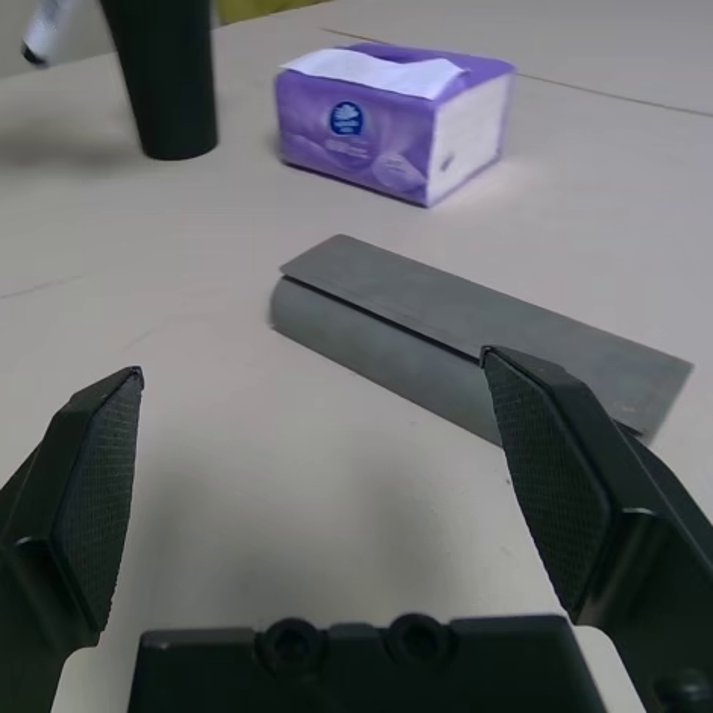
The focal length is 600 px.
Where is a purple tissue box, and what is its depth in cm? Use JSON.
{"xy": [392, 120], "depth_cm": 34.1}
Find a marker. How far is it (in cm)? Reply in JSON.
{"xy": [44, 31], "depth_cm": 30.5}
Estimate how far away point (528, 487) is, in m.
0.106
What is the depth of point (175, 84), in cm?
41.5
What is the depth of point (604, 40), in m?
0.604
